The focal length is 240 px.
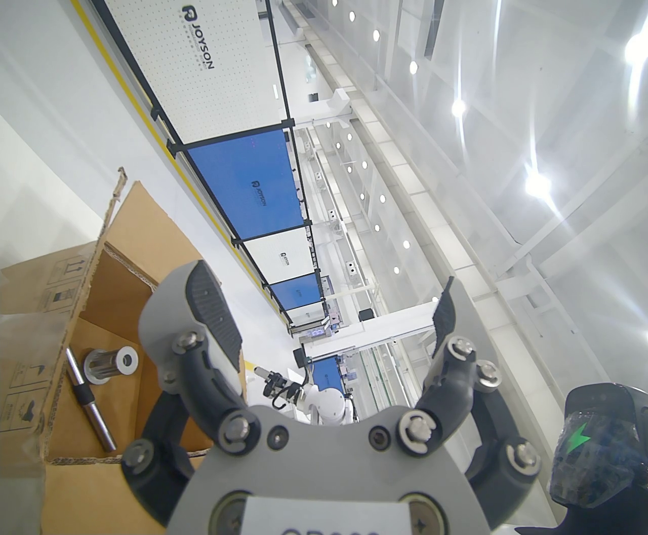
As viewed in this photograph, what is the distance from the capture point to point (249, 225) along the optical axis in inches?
126.46

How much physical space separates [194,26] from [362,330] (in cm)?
614.2

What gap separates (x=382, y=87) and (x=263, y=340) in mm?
7302

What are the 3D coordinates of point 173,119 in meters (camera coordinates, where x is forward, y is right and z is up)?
(2.002, -1.349, 1.277)

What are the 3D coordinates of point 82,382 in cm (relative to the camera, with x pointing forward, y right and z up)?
(34.5, -38.1, -17.5)

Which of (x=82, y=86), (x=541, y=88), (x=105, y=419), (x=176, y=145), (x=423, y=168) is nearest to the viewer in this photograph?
(x=105, y=419)

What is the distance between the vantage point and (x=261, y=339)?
360.8cm

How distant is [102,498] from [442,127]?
21.968 feet

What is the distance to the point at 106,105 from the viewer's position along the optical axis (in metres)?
1.43

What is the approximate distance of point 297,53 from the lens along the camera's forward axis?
809.2cm

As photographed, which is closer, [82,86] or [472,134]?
[82,86]

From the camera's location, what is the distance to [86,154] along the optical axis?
3.963ft

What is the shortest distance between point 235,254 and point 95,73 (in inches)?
86.66

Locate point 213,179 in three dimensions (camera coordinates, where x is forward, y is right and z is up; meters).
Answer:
(2.543, -1.248, 0.946)

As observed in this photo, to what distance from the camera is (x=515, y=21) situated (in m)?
3.12

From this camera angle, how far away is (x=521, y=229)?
14.124ft

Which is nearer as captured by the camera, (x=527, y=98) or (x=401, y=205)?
(x=527, y=98)

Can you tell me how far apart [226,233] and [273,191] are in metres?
0.85

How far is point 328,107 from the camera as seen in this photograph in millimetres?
7213

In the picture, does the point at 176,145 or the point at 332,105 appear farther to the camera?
the point at 332,105

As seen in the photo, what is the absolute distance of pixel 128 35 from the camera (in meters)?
1.49

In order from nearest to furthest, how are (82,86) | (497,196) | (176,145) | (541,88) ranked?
(82,86) < (176,145) < (541,88) < (497,196)

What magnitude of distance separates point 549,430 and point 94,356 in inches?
248.19
